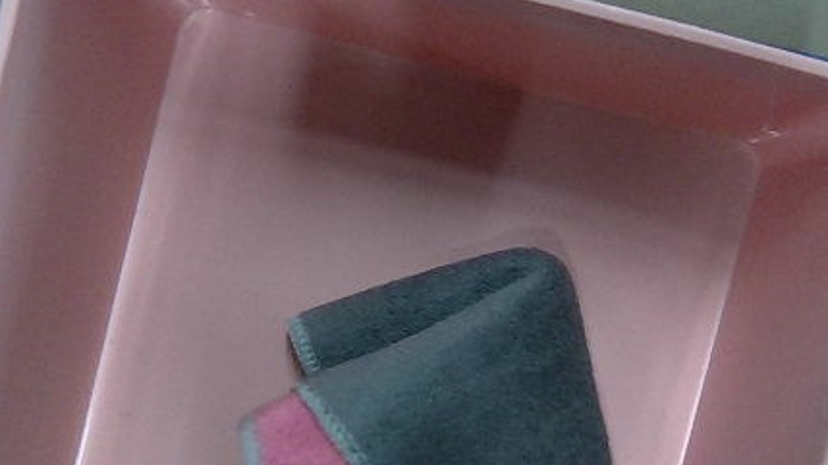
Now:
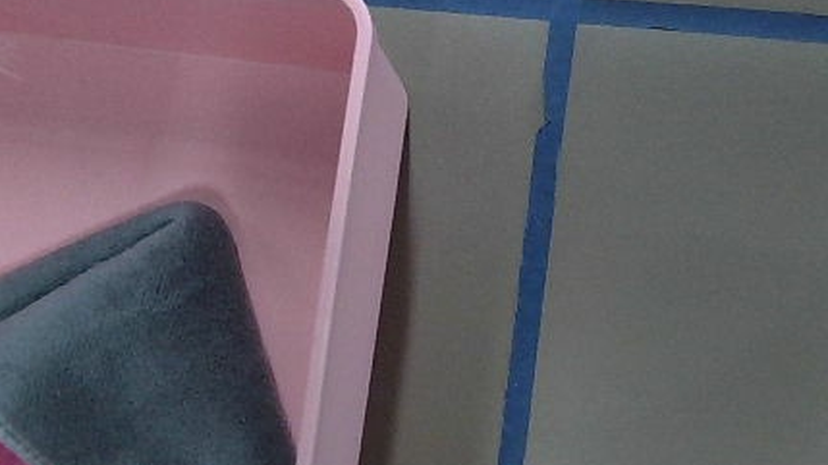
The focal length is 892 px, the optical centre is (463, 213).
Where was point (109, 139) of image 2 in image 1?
[439, 170]
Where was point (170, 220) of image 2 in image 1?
[527, 270]
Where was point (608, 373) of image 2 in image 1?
out of view
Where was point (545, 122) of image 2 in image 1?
out of view
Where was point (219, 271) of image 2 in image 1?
[575, 328]
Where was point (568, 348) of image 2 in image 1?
out of view
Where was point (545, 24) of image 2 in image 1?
out of view
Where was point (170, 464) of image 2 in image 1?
out of view
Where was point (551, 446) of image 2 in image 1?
out of view
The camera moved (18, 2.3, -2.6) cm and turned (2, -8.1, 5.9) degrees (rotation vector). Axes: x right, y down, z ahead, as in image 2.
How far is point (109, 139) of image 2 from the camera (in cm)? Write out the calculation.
In image 1: (439, 170)
Lens distortion: small
Corrected for the turn = (439, 170) rotated by (-2, 8.1, -5.9) degrees = (563, 197)
Disparity in x = 563 - 109 = 454 px
Pixels from centre = 563 - 463 = 100 px
Depth = (focal length · move right - pixels from centre · move ahead) / disparity = (892 · 18 - 100 · (-2.6)) / 454 = (16056 - (-260)) / 454 = 16316 / 454 = 35.9 cm
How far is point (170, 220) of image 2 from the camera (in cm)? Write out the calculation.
In image 1: (527, 270)
Lens distortion: small
Corrected for the turn = (527, 270) rotated by (-2, 8.1, -5.9) degrees = (663, 289)
Disparity in x = 663 - 170 = 493 px
Pixels from centre = 663 - 463 = 200 px
Depth = (focal length · move right - pixels from centre · move ahead) / disparity = (892 · 18 - 200 · (-2.6)) / 493 = (16056 - (-520)) / 493 = 16576 / 493 = 33.6 cm
